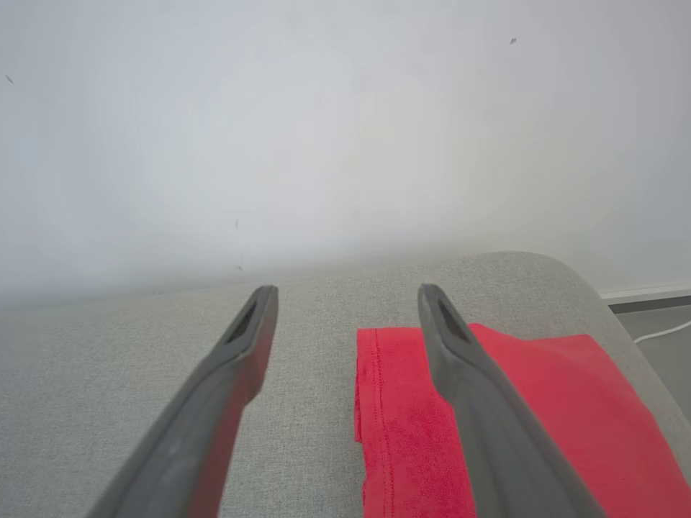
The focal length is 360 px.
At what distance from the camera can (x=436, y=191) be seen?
476mm

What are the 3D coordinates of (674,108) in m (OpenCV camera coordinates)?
(0.397, -0.181, 0.397)

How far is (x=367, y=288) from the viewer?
0.402 m

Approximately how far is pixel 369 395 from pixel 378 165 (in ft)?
0.955

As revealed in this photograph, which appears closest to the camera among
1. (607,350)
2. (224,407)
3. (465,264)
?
(224,407)

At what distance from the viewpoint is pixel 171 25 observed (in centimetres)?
34.4

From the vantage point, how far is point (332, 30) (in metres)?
0.347

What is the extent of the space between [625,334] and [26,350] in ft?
2.089

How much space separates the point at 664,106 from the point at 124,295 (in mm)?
831

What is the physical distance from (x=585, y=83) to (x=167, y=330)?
538 millimetres

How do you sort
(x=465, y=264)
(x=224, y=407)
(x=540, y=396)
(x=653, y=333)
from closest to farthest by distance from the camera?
(x=224, y=407)
(x=540, y=396)
(x=465, y=264)
(x=653, y=333)

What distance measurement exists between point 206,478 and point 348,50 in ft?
1.284

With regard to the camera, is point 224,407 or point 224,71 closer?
point 224,407

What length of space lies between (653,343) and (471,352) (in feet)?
2.872

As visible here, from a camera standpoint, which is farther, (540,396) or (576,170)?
(576,170)

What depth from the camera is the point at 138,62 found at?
1.205ft

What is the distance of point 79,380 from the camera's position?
352mm

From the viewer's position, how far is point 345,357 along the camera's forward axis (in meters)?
0.335

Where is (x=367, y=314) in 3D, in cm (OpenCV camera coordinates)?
(2.3, 5.8, 37.1)

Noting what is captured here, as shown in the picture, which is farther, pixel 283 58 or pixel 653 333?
pixel 653 333

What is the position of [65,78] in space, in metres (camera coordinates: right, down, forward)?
(-0.302, -0.194, 0.377)

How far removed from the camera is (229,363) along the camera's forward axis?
0.082 meters

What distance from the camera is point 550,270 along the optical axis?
0.405 metres
